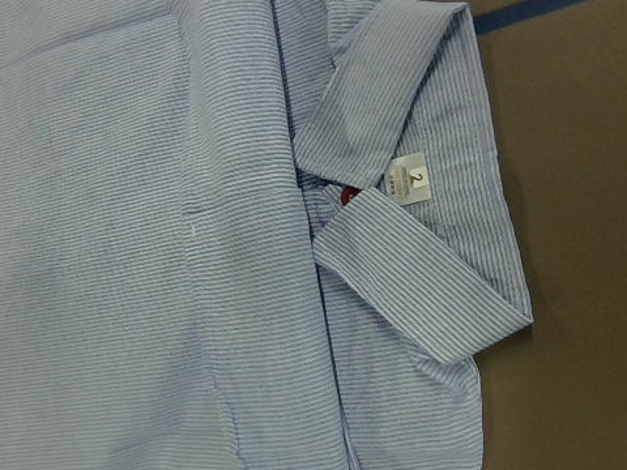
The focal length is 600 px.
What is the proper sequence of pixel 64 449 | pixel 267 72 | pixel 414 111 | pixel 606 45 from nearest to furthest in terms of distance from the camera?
pixel 606 45 → pixel 414 111 → pixel 267 72 → pixel 64 449

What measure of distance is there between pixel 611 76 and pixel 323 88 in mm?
151

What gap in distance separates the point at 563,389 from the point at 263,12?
256mm

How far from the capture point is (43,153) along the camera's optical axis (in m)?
0.427

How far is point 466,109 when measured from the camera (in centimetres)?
30.5

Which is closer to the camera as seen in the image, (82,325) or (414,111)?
(414,111)

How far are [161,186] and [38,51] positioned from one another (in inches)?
5.73

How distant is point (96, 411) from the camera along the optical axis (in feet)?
1.273

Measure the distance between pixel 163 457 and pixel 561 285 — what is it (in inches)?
9.79

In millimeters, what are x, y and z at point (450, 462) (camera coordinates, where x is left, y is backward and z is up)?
(-67, -291, -112)

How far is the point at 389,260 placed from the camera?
307mm

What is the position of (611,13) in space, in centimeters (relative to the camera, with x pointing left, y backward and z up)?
(-14.0, -27.8, 10.4)

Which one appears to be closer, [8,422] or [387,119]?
[387,119]

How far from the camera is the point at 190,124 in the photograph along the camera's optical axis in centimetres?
37.6

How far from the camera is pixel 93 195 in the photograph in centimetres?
40.3

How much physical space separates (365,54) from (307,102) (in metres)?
0.046

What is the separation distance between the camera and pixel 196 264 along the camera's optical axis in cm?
34.6

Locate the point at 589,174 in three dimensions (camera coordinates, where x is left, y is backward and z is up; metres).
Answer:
(-0.130, -0.278, 0.029)

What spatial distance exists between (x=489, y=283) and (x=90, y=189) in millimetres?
263

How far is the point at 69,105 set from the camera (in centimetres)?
42.0

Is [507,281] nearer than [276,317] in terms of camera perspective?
Yes

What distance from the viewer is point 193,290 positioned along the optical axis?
1.142 ft

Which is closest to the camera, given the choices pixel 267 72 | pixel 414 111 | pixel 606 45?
pixel 606 45
